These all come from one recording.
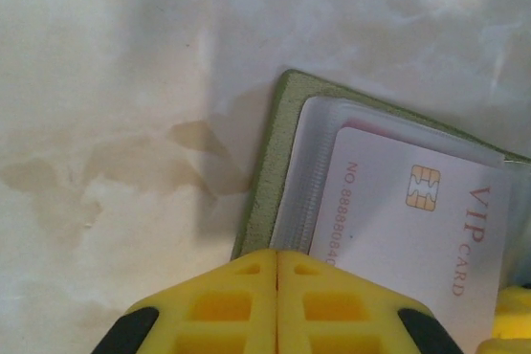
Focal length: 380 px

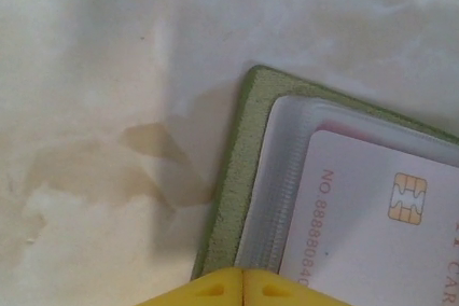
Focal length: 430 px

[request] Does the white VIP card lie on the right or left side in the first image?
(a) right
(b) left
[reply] (a) right
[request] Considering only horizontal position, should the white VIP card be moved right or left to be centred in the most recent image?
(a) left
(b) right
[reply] (a) left
